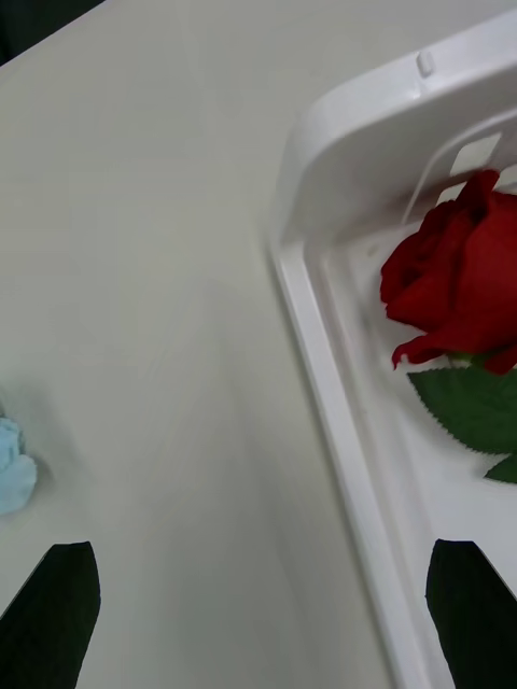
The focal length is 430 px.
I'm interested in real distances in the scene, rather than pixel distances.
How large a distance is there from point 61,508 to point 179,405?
11.7cm

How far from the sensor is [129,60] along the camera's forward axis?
265mm

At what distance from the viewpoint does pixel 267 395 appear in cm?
25.4

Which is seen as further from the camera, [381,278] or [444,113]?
[381,278]

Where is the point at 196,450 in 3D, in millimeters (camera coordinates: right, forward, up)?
(-35, 266, -66)

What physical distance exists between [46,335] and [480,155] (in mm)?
271

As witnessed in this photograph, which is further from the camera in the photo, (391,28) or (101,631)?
(101,631)

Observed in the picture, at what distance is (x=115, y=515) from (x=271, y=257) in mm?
197

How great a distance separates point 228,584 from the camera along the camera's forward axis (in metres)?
0.265

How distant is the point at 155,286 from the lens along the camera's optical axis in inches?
10.53

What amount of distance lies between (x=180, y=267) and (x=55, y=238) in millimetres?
93

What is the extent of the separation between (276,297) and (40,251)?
166 millimetres

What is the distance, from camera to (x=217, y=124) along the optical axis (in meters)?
0.254

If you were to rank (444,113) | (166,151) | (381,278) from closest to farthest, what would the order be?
(444,113) → (381,278) → (166,151)

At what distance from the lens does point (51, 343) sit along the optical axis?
11.31 inches

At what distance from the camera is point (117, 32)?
0.266 metres

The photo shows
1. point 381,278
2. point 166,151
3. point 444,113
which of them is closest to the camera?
point 444,113

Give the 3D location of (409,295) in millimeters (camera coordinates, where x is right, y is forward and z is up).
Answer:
(69, 187, 22)

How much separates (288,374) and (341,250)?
7.7cm

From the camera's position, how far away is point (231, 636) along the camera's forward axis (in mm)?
266

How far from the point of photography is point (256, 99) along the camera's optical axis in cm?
24.7

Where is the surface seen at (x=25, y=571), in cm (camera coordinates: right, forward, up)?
(-16.3, 30.0, -16.2)
